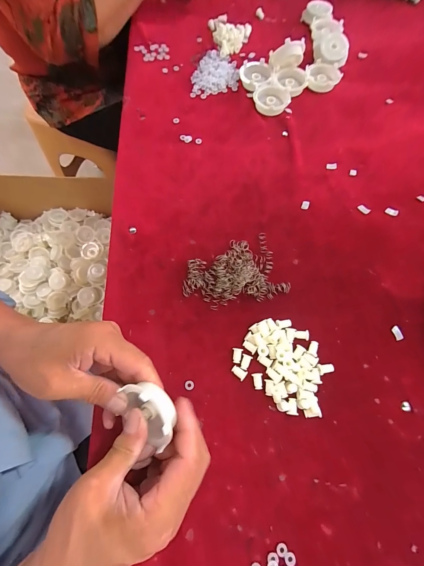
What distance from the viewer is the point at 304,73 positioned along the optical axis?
0.447 m

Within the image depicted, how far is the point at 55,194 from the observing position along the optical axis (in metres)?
0.848

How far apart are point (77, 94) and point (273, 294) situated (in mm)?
654

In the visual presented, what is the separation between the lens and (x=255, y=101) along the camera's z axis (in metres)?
0.429

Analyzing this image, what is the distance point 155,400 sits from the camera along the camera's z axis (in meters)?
0.209

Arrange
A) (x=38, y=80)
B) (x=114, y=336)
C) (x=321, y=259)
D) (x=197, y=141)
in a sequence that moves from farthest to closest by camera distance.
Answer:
(x=38, y=80) > (x=197, y=141) > (x=321, y=259) > (x=114, y=336)

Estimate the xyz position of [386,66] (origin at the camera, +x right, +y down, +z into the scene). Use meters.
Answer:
(0.318, -0.395, 0.482)

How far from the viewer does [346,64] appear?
0.465 metres

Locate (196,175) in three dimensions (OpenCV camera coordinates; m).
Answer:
(-0.024, -0.161, 0.394)

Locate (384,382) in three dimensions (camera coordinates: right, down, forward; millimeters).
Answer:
(187, 108, 287)

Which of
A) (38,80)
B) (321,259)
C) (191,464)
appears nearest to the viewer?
(191,464)

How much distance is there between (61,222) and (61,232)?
0.044 m

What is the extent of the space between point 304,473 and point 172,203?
1.152ft

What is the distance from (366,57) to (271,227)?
41.9 centimetres

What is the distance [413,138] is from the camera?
41.6 cm

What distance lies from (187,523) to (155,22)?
78.4 centimetres

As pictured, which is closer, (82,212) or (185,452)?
(185,452)

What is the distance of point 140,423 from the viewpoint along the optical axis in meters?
0.212

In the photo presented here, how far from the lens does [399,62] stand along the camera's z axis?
0.489 meters

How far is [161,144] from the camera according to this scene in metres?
0.412

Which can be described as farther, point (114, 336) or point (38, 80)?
point (38, 80)

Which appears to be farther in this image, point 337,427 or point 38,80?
point 38,80

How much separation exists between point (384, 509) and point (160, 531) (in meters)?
0.213
